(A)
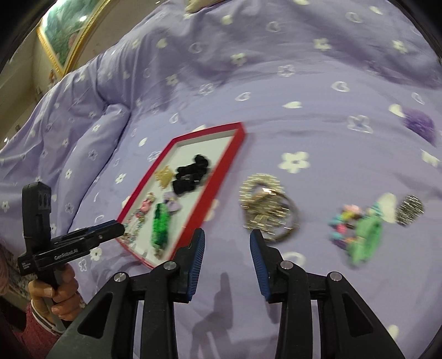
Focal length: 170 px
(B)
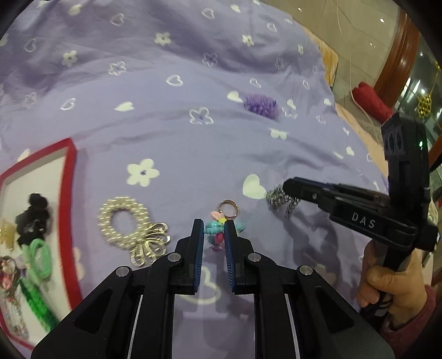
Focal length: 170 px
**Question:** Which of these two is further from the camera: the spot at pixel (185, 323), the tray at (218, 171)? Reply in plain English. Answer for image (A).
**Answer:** The tray at (218, 171) is deeper.

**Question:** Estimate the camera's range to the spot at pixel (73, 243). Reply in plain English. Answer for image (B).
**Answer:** It's about 132mm away.

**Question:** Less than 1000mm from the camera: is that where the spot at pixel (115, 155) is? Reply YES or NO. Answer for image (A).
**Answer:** YES

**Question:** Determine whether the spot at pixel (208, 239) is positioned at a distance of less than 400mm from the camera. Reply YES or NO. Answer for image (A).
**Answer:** YES

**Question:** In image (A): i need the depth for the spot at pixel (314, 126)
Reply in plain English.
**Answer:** 243mm or so.

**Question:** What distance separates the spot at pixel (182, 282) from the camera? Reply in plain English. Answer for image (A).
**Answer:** Roughly 71mm from the viewpoint.

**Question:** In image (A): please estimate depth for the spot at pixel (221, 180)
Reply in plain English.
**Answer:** 259mm from the camera.

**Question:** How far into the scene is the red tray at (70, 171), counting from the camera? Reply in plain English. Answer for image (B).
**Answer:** The depth is 169mm.

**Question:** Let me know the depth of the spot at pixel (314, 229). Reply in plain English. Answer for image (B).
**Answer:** The camera is 190mm from the spot at pixel (314, 229).

